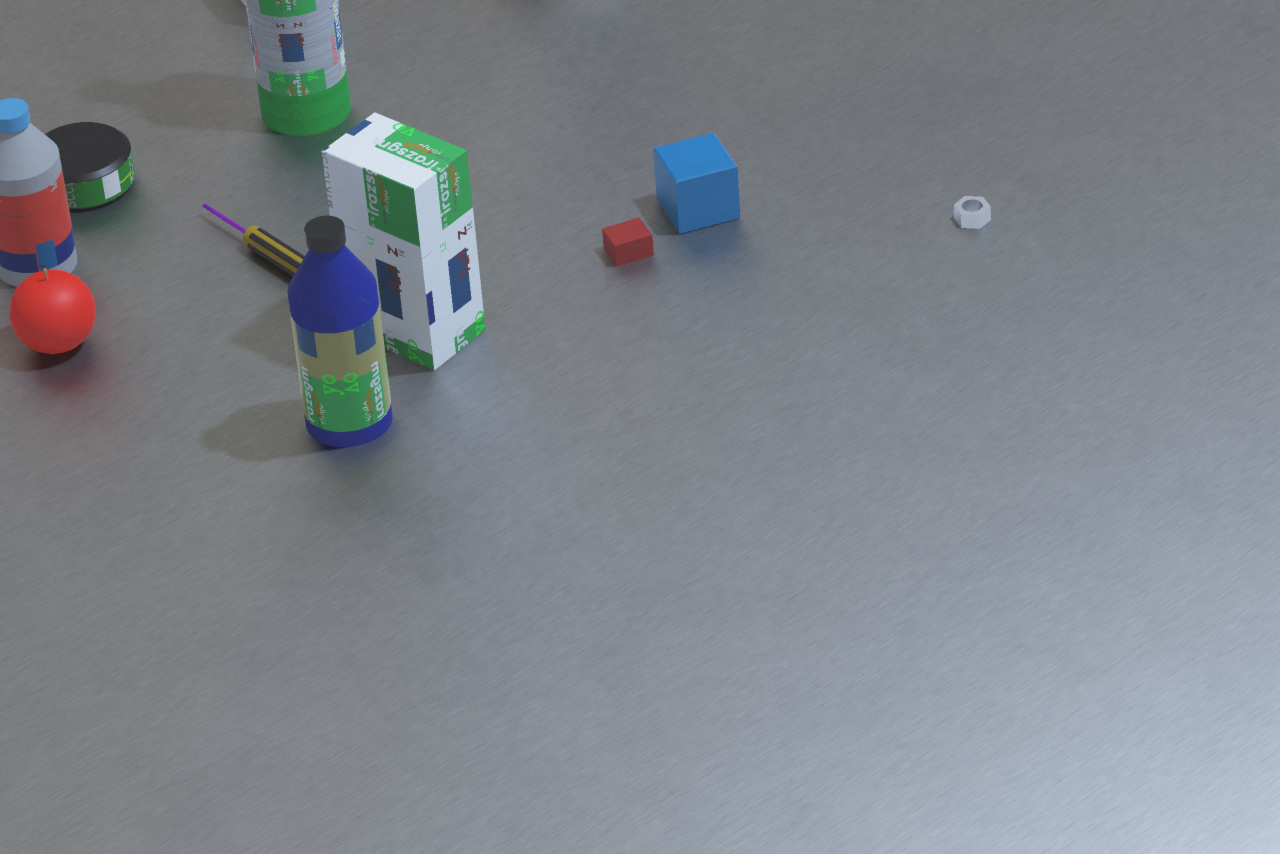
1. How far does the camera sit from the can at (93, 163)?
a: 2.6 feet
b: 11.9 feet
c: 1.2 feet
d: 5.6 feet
b: 11.9 feet
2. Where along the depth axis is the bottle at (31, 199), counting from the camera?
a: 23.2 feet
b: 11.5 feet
b: 11.5 feet
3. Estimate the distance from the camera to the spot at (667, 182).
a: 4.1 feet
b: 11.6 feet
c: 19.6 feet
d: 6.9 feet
b: 11.6 feet
